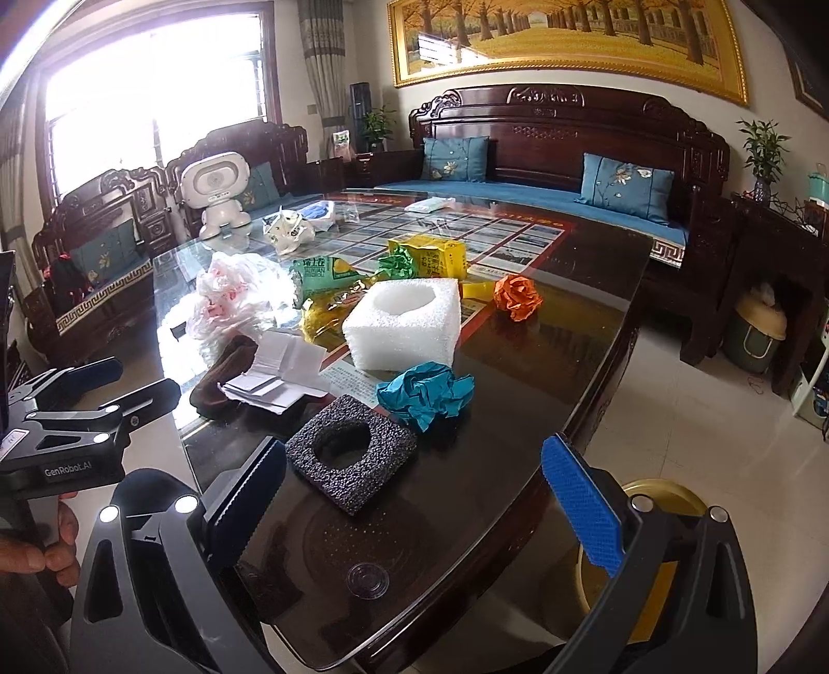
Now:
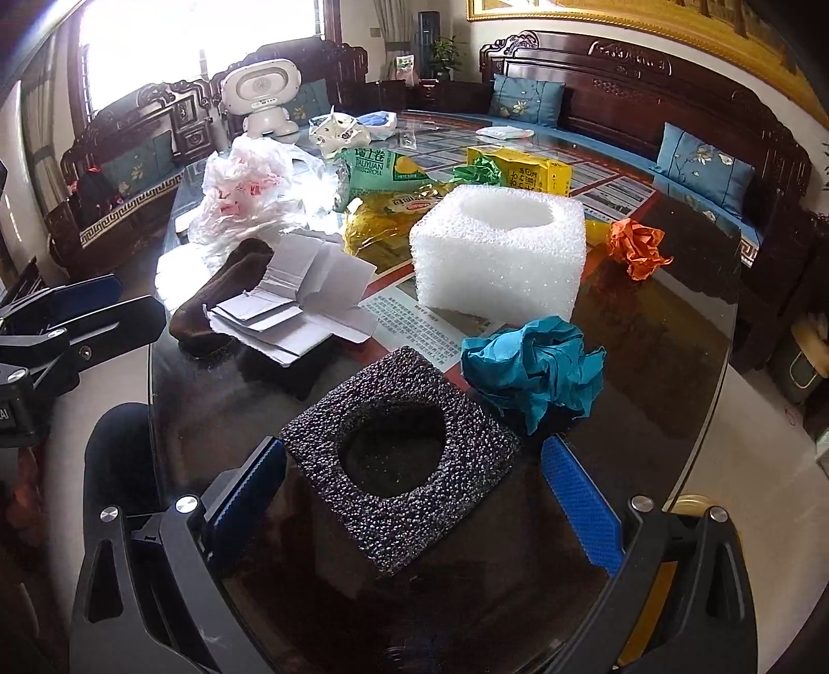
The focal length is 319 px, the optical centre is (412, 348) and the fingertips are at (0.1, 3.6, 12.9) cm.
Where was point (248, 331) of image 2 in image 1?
[252, 396]
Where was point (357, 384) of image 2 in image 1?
[320, 417]
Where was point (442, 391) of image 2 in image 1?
[366, 414]
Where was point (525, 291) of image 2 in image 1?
[415, 350]
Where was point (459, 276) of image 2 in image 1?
[375, 348]
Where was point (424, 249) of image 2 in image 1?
[352, 335]
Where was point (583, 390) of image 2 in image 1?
[457, 401]
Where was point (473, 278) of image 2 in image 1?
[383, 348]
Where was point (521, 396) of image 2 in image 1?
[412, 410]
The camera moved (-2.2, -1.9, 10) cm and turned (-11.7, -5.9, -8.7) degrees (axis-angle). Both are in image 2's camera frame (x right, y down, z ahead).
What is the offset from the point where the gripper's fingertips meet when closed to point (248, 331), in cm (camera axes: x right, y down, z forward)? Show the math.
Same point in image 1: (252, 396)
Lens distortion: too large to triangulate
Depth by eye ≈ 14.7 cm
Right of the camera ≈ -8.3 cm
Down from the camera ≈ -0.9 cm
From the fingertips = (right, down, depth) − fingertips = (-8.3, -0.9, 14.7) − (0.1, 3.6, 12.9) = (-8.4, -4.5, 1.8) cm
Between the fingers? no
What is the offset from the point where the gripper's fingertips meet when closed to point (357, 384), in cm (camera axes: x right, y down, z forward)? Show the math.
Same point in image 1: (320, 417)
Lens distortion: small
Corrected for the turn = (320, 417) rotated by (11.7, 5.9, 8.7) degrees = (352, 339)
Shift in y = 339 − 384 = -45 px
Pixels from centre = 339 − 348 = -9 px
Depth = (focal length × move down − pixels from centre × move ahead) / shift = (319 × (-1.9) − (-9) × 10) / (-45) = (-606.1 − (-90)) / (-45) = -516.1 / (-45) = 11.5 cm
Right of the camera = (x − centre x) × depth / focal length = (357 − 412) × 11.5 / 319 = -2.0 cm
Down from the camera = (y − centre y) × depth / focal length = (384 − 348) × 11.5 / 319 = 1.3 cm
From the fingertips = (right, down, depth) − fingertips = (-2.0, 1.3, 11.5) − (0.1, 3.6, 12.9) = (-2.1, -2.3, -1.4) cm
Between the fingers? no
